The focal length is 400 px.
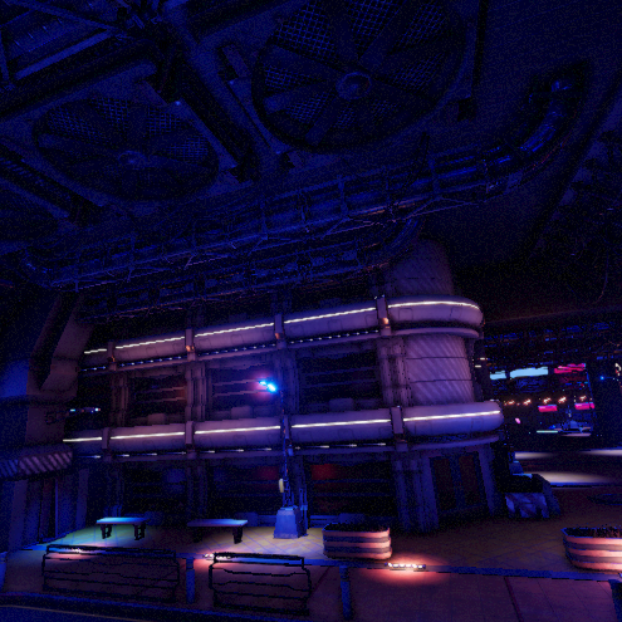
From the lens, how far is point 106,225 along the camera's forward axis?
1595 cm

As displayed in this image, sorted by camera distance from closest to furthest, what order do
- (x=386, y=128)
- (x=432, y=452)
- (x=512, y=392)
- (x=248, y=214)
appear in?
1. (x=386, y=128)
2. (x=248, y=214)
3. (x=432, y=452)
4. (x=512, y=392)

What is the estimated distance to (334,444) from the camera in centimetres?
1751

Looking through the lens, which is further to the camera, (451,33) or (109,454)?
(109,454)

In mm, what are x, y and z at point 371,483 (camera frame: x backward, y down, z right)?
(-17537, 7311, 2497)

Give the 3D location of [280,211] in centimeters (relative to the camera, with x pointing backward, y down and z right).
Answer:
(-1275, -319, -101)

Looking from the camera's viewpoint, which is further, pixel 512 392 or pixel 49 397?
pixel 512 392

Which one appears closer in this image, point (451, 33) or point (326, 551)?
point (451, 33)

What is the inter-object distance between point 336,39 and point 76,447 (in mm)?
22443

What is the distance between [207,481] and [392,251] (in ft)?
45.4

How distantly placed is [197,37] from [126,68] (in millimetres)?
1577

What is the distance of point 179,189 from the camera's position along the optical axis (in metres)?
12.5

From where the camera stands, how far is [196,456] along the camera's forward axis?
19007 millimetres

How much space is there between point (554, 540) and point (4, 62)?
18988 millimetres

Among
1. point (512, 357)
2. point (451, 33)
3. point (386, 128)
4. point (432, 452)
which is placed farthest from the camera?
point (512, 357)

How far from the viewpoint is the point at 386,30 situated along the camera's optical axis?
774 cm

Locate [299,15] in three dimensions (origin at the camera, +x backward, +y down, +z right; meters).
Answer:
(-7.66, -5.75, -0.24)

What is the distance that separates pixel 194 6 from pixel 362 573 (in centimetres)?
1501

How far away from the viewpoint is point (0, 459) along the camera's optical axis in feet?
58.9

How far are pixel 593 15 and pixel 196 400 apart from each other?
2001 cm

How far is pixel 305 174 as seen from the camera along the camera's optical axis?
13.9 metres

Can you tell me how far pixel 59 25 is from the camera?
4720 mm

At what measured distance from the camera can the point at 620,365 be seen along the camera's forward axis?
38728mm
